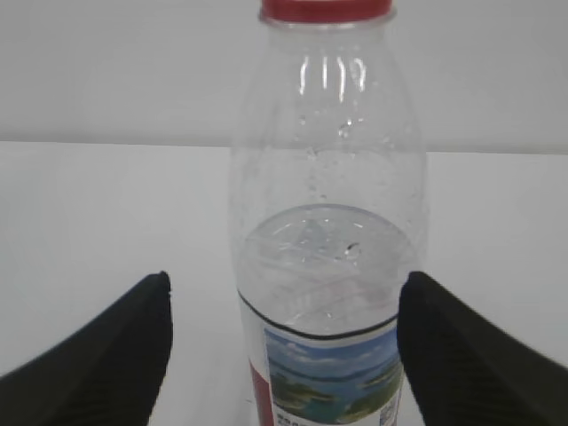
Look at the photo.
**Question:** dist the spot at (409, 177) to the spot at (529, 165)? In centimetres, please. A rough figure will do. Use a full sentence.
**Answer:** The distance from the spot at (409, 177) to the spot at (529, 165) is 11 cm.

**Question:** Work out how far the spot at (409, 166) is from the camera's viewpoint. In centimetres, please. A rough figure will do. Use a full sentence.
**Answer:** From the lens, the spot at (409, 166) is about 42 cm away.

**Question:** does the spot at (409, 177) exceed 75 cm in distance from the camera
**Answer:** No.

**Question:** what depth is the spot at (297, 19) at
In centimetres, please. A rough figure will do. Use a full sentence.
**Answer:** The range from the camera to the spot at (297, 19) is 39 cm.

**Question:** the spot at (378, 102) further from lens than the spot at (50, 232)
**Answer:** Yes.

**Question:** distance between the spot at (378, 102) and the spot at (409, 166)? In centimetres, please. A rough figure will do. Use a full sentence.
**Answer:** The vector from the spot at (378, 102) to the spot at (409, 166) has a length of 7 cm.

